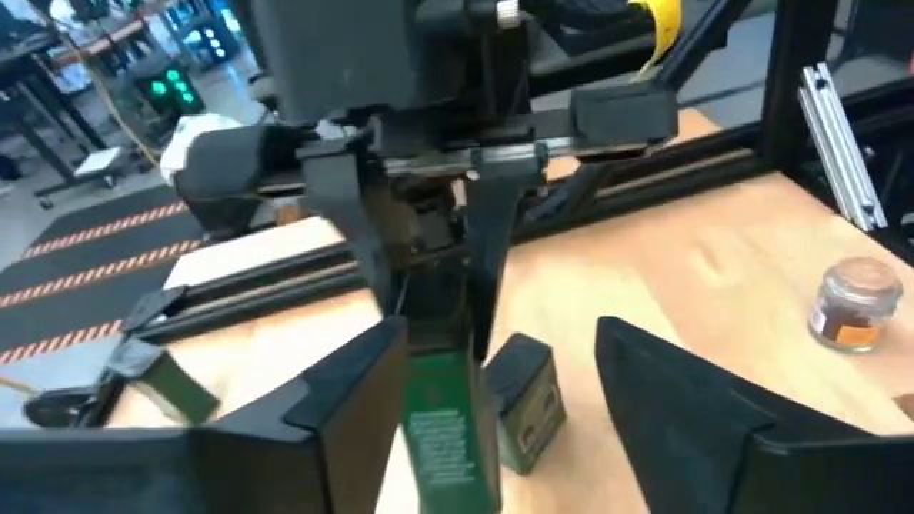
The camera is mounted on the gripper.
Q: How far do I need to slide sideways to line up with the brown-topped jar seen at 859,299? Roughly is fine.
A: 10 in right
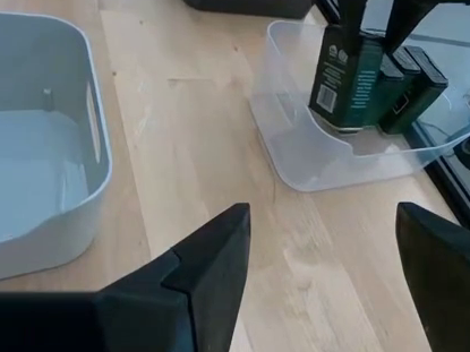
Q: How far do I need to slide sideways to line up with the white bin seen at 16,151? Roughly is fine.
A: 8 in left
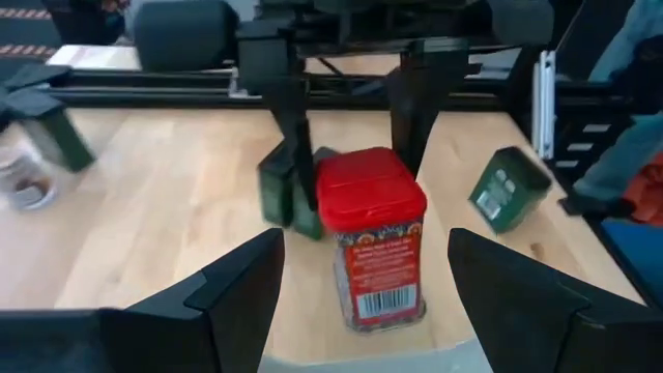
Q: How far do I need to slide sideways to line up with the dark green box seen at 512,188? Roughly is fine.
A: 7 in right
